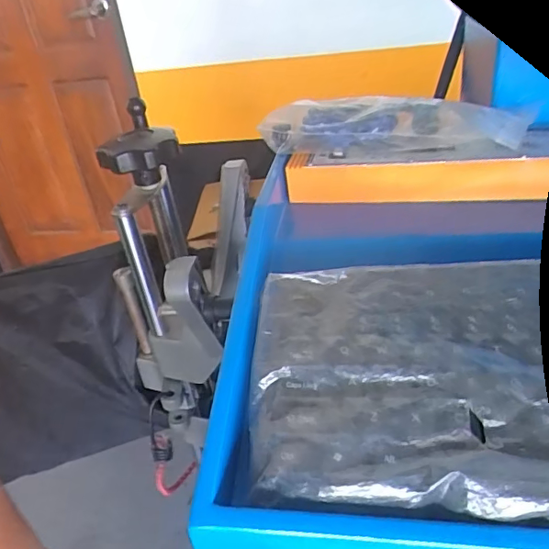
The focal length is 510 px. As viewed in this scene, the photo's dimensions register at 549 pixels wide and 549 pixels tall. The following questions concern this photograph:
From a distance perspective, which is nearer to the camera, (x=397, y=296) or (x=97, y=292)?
(x=397, y=296)

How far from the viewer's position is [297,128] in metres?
0.415

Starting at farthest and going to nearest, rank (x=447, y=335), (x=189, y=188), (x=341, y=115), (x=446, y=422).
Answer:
(x=189, y=188)
(x=341, y=115)
(x=447, y=335)
(x=446, y=422)

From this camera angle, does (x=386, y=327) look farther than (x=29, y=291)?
No

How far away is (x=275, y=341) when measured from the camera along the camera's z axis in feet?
0.926

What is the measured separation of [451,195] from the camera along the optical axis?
0.370 meters

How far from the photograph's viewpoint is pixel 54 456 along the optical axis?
2.113 feet

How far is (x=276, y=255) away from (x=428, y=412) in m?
0.151

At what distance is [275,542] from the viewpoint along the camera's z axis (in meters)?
0.219

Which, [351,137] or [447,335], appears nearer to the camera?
[447,335]

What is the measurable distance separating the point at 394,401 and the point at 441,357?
3.4 centimetres

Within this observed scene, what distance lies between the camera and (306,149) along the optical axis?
41.2 cm

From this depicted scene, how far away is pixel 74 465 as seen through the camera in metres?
1.294

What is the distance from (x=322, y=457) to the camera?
23.4 centimetres

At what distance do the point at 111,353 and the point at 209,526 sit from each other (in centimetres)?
37.3

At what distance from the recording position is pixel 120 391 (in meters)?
0.615

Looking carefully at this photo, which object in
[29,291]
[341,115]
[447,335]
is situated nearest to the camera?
[447,335]

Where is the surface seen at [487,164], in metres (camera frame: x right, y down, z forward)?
(0.147, -0.076, 0.355)

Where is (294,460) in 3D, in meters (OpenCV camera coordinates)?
(0.009, 0.085, 0.236)

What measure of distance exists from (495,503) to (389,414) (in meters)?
0.056

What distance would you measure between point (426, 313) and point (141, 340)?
1.140ft

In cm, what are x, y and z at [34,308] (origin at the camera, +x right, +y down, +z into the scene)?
(-24.7, 3.5, 52.9)

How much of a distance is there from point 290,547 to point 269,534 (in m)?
0.011
